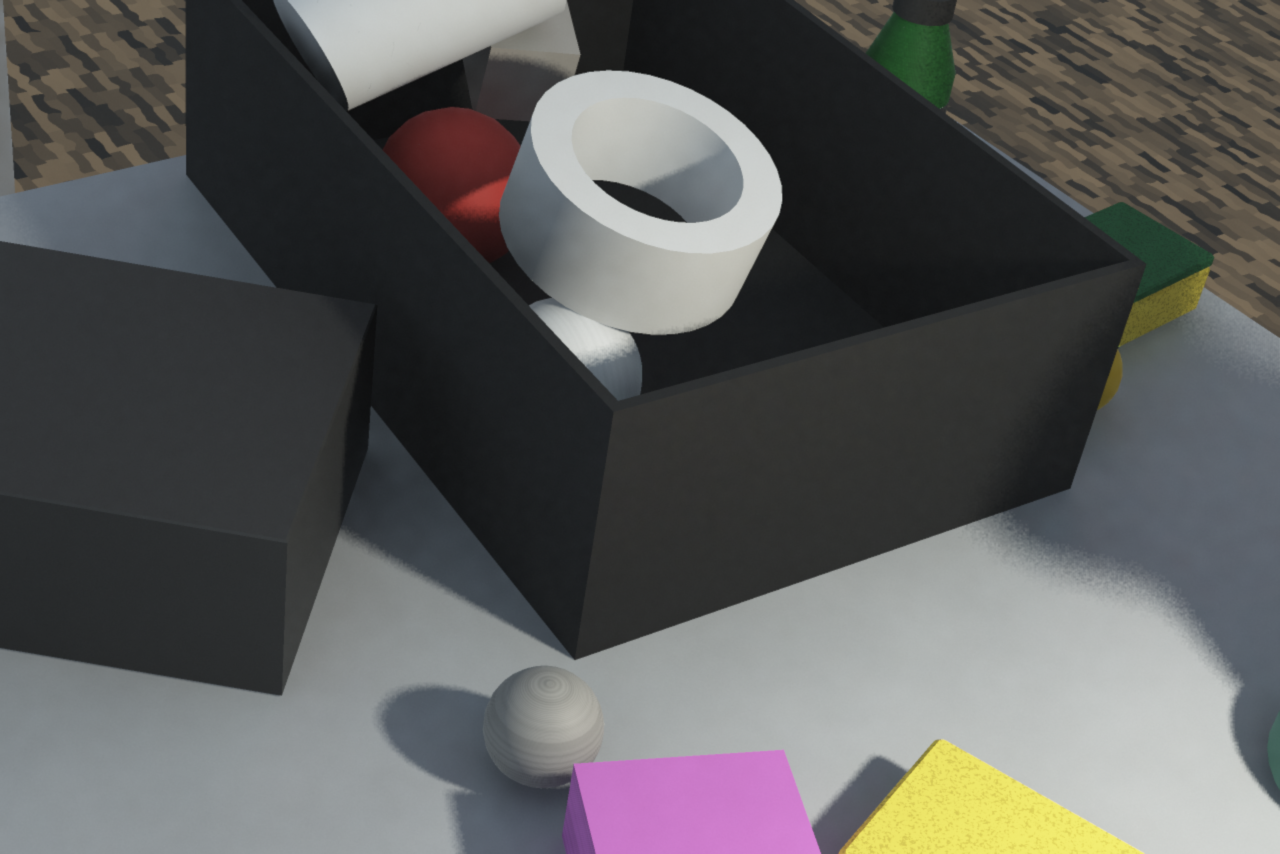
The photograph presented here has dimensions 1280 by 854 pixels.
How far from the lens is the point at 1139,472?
0.92 m

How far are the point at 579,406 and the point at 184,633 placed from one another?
0.16 metres

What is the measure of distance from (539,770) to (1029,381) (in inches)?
10.82

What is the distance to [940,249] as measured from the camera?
3.043 ft

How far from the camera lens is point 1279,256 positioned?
8.844 feet

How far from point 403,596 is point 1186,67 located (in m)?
2.60

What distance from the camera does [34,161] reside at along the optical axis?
247.2 centimetres

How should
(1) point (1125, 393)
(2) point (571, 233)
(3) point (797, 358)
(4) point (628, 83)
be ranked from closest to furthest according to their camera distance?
(3) point (797, 358) < (2) point (571, 233) < (4) point (628, 83) < (1) point (1125, 393)

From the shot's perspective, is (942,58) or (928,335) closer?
(928,335)

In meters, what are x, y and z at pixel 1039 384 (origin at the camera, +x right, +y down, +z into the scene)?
(0.166, -0.018, 0.836)

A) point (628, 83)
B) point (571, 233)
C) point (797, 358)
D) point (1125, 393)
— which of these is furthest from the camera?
point (1125, 393)

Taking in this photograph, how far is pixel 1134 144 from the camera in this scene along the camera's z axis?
114.08 inches

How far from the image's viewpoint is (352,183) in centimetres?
83.9

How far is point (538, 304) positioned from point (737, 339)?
14.1 centimetres

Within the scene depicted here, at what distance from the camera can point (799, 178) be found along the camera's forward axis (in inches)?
39.61

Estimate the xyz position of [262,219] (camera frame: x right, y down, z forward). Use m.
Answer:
(-0.175, -0.096, 0.935)

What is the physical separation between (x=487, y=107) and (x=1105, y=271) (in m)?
0.31

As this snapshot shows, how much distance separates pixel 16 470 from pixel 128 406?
0.171 ft

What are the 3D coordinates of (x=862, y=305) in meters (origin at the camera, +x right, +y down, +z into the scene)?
(0.109, -0.060, 0.988)

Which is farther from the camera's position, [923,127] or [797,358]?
[923,127]

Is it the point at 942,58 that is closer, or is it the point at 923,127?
the point at 923,127

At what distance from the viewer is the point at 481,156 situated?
918 mm

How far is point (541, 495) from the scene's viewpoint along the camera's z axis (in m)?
0.76
